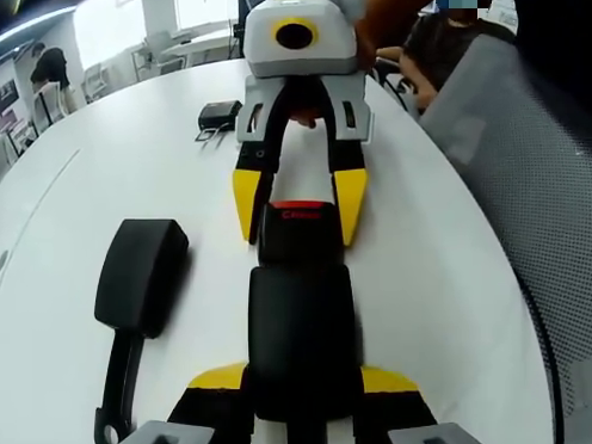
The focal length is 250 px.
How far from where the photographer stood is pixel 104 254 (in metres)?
0.167

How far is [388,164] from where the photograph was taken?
0.236 meters

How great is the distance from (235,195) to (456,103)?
29.0 centimetres

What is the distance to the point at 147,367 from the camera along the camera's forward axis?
0.368 ft

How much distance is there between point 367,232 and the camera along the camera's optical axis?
0.178 meters

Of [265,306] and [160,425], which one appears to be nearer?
[160,425]

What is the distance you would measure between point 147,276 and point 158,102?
0.444 meters

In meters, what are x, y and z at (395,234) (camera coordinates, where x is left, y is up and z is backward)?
(-0.074, -0.008, -0.177)

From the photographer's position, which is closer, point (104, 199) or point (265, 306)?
point (265, 306)

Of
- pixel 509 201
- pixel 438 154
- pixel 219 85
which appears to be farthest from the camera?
pixel 219 85

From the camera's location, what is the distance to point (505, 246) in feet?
0.589

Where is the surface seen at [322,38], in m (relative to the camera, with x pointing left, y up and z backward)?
(-0.017, 0.123, -0.135)

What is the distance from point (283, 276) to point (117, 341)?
0.114m

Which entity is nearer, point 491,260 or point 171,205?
point 491,260

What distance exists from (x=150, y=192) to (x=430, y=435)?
0.263m

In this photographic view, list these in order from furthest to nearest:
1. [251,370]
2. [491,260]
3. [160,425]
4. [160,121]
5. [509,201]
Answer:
[160,121] → [509,201] → [491,260] → [251,370] → [160,425]

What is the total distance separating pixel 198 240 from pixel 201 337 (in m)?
0.073

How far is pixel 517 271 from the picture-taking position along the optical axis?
159 mm

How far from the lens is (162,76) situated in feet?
1.977

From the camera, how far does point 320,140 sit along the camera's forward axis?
0.265 metres

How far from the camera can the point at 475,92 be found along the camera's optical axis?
21.6 cm

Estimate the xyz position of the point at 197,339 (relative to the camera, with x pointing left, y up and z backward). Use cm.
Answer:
(5.8, -6.6, -12.6)

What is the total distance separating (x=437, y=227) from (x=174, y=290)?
0.658 ft
